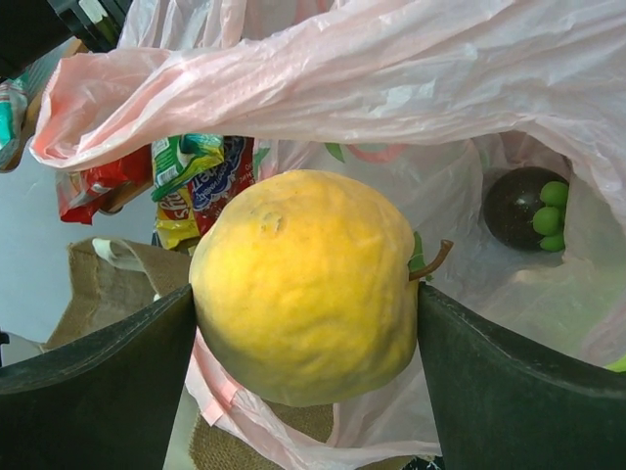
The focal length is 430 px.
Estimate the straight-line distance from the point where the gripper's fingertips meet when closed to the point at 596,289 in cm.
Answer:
18.1

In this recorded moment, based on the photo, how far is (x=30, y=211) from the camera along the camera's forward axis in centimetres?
70.7

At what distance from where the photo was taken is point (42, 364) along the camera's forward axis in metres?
0.078

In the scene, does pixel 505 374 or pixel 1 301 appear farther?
pixel 1 301

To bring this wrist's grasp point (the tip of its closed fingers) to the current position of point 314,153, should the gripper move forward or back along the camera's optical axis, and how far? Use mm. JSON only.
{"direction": "forward", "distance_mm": 161}

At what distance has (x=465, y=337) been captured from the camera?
0.101m

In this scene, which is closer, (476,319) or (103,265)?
(476,319)

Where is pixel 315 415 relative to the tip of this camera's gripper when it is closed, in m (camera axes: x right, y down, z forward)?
(0.004, 0.082, 0.092)

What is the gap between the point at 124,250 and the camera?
414mm

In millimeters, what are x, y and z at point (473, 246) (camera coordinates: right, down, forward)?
(135, 9, 356)

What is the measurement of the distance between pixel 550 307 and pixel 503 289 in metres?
0.038

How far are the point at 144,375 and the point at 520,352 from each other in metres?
0.084

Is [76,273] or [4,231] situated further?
[4,231]

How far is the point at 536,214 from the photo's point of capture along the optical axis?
0.305 meters

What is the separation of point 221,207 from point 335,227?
1.490ft

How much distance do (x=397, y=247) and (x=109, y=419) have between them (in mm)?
86

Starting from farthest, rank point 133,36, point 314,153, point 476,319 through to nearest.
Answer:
point 314,153 > point 133,36 > point 476,319

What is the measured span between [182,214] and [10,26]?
471 mm

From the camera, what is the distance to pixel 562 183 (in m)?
0.303

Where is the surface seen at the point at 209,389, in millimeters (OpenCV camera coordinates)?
(-52, 77, 211)

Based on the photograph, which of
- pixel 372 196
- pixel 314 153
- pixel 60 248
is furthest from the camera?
pixel 60 248

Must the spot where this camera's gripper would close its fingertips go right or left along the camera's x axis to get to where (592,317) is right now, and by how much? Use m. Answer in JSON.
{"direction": "right", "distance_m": 0.153}

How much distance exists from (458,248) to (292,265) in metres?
0.269

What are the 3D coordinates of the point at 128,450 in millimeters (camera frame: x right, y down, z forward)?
(-41, 47, 92)

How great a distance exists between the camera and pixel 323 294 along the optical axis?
0.371ft

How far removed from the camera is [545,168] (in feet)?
1.055

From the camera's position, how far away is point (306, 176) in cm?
13.3
